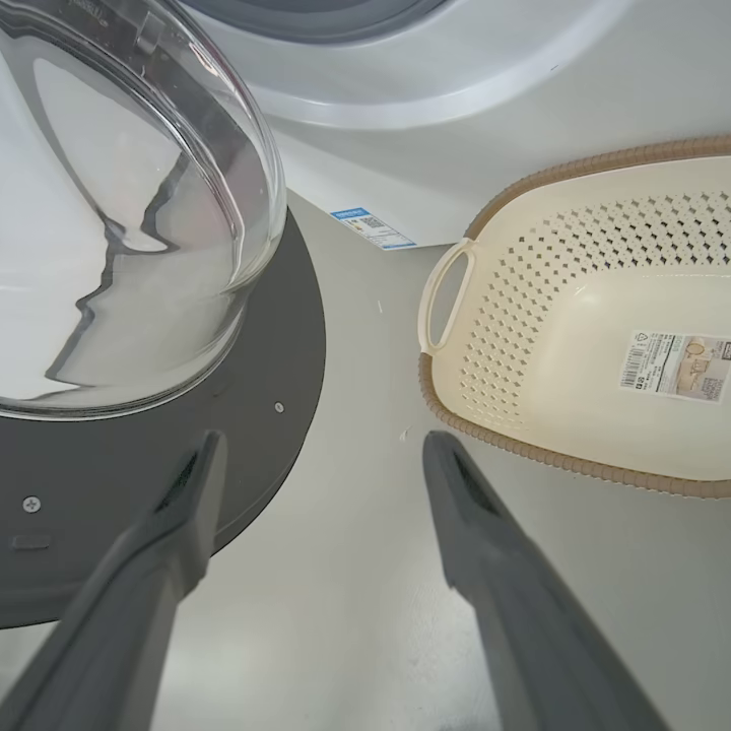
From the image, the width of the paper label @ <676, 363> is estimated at 6 cm.
